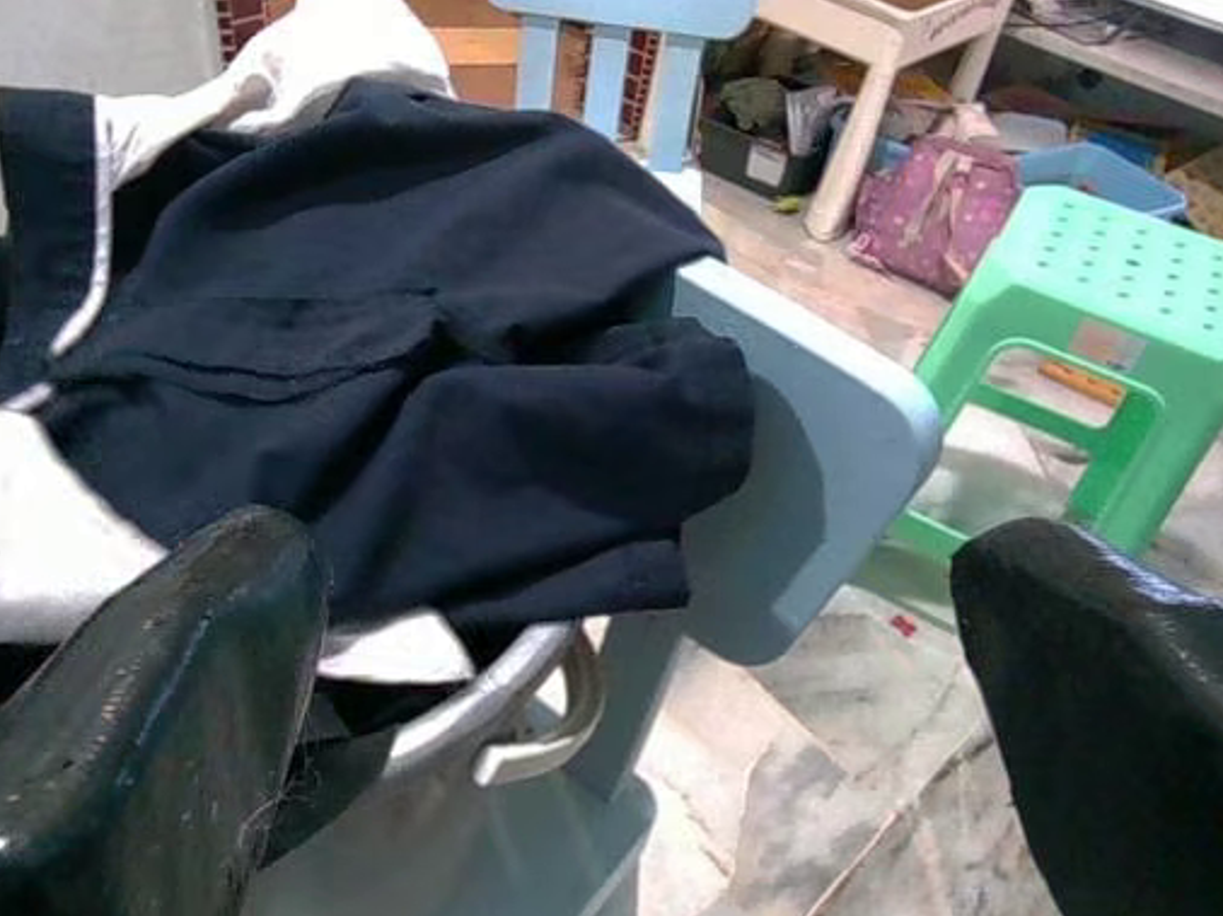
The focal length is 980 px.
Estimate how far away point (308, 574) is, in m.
0.10
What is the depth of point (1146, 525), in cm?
95.9
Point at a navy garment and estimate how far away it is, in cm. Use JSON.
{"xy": [368, 332], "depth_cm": 36.1}
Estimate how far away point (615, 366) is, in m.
0.36
